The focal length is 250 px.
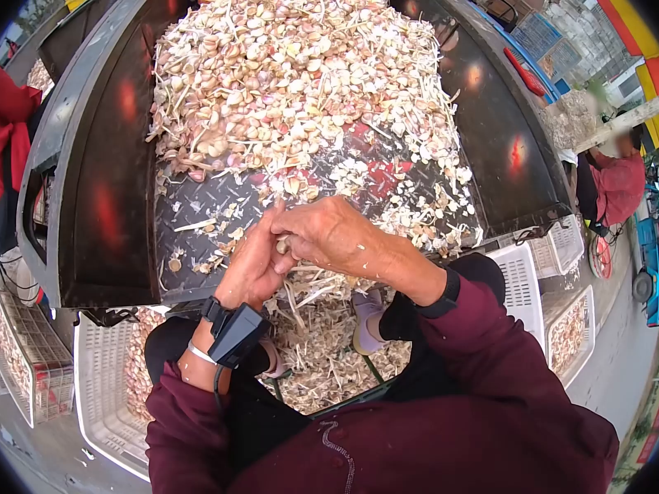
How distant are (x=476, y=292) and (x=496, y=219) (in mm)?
285

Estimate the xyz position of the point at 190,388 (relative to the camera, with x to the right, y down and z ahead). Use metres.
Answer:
(-0.149, 0.153, 0.212)

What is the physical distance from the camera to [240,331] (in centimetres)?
22.5

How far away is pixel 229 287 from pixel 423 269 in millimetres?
209

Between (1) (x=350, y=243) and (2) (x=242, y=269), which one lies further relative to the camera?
(2) (x=242, y=269)

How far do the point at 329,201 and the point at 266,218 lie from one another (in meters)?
0.09

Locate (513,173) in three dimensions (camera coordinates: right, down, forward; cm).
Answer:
(35.1, -13.9, 37.5)

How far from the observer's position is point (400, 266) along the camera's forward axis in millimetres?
243

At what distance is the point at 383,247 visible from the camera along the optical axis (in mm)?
243

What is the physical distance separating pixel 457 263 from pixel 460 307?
0.12 metres

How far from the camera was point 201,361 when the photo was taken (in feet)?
0.78

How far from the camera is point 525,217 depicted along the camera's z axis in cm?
36.9

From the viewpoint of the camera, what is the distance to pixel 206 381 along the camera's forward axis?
0.741 feet

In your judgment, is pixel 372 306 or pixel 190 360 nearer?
pixel 190 360

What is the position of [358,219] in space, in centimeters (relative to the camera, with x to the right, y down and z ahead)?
(2.8, -2.6, 24.5)

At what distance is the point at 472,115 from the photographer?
43.4 cm

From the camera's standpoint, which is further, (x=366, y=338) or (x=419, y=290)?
(x=366, y=338)

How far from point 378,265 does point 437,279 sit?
7.1cm

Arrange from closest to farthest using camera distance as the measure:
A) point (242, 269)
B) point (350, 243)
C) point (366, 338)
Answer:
point (350, 243)
point (242, 269)
point (366, 338)

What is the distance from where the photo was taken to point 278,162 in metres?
0.43

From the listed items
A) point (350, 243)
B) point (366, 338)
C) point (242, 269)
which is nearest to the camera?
point (350, 243)

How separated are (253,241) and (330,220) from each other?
100 millimetres

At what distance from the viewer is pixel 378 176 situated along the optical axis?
0.47 metres
